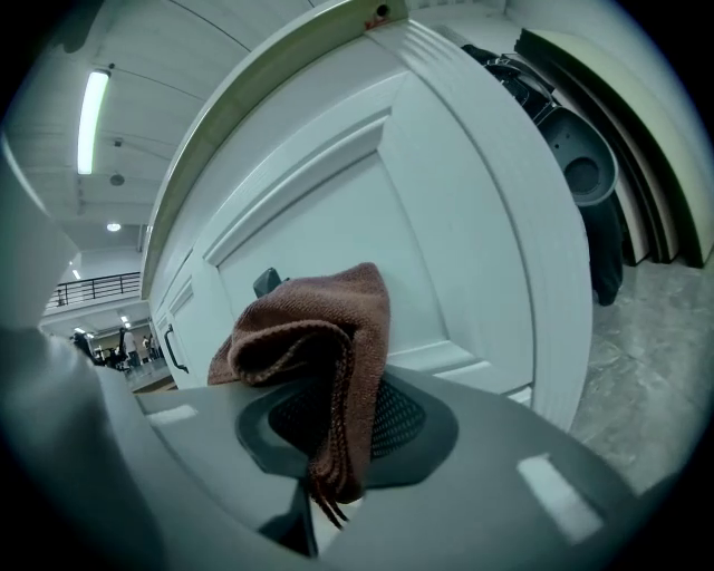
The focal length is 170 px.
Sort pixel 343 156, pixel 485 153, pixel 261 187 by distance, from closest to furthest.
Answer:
pixel 485 153
pixel 343 156
pixel 261 187

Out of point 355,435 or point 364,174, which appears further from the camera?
point 364,174

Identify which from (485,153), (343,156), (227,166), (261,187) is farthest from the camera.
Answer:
(227,166)

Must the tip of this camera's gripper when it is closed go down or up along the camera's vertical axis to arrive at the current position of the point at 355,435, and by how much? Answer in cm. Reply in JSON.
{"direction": "down", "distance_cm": 3.3}

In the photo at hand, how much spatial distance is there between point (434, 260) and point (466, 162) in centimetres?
5.9

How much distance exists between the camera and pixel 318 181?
105mm

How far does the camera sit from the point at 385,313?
98mm

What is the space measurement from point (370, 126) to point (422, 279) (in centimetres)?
10.0

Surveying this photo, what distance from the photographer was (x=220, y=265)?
0.528 feet

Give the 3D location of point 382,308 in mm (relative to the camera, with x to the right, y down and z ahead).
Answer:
(14, 16, 97)

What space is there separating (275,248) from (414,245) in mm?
107

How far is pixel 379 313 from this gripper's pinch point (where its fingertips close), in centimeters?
4.1

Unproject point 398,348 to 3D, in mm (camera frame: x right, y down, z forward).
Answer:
(27, 45, 106)

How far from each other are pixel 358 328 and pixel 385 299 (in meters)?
0.025

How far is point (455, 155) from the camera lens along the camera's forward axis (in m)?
0.073

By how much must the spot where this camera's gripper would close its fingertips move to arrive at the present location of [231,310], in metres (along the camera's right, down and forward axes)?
(-0.133, -0.019, 0.054)

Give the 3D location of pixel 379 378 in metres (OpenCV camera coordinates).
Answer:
(0.012, 0.054, 0.084)

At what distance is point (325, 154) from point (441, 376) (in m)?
0.164

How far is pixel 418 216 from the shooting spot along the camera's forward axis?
3.46 inches

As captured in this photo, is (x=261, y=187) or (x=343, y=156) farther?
(x=261, y=187)

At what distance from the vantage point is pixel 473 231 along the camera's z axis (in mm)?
78

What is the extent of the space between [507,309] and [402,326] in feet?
0.209

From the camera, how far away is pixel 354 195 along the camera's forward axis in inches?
3.95

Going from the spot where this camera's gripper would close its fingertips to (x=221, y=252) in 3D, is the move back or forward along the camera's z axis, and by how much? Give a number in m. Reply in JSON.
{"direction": "forward", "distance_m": 0.044}

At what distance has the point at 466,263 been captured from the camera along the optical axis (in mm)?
82

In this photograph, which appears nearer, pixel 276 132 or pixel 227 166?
pixel 276 132

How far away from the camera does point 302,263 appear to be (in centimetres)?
12.2
